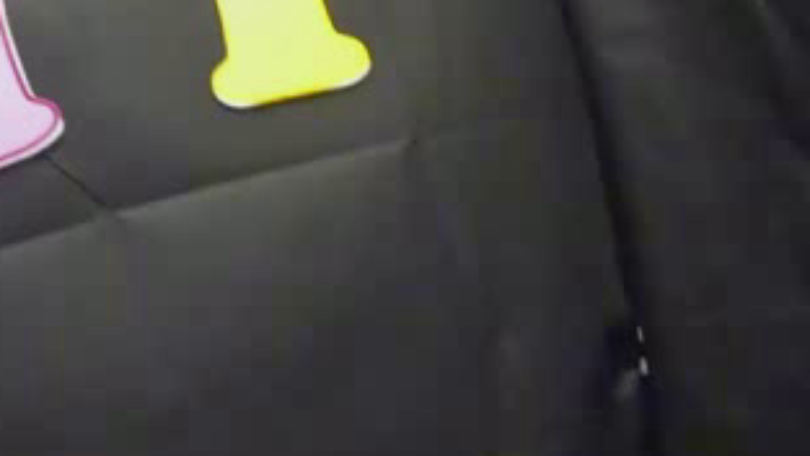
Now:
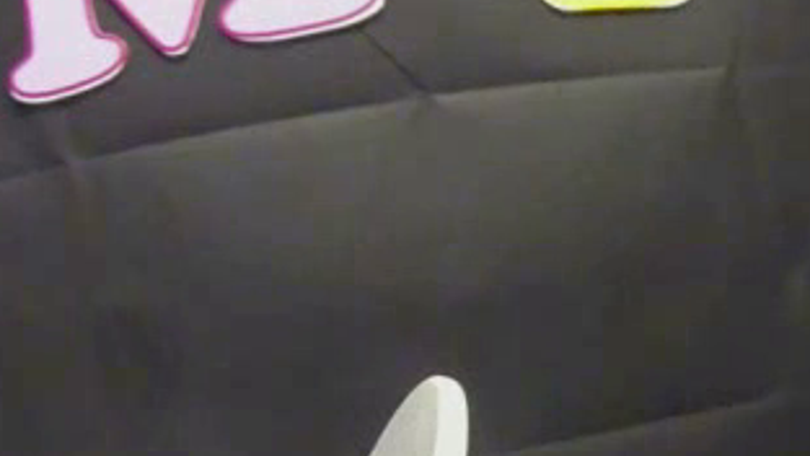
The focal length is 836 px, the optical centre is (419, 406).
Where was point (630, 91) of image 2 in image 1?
[312, 179]
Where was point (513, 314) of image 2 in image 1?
[224, 414]
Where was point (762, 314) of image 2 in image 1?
[480, 379]
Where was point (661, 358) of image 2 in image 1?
[380, 437]
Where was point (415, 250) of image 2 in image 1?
[115, 361]
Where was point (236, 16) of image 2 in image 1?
out of view
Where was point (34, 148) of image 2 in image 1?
out of view
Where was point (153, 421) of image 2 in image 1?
out of view
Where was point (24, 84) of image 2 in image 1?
out of view
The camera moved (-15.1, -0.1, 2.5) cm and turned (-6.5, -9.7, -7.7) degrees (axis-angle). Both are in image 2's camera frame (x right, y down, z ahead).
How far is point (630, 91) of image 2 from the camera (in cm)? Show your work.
In image 1: (312, 179)
Lens distortion: too large to triangulate
Depth by eye: about 78.7 cm
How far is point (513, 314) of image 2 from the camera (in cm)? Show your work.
In image 1: (224, 414)
Lens distortion: too large to triangulate
Depth by eye: about 85.6 cm
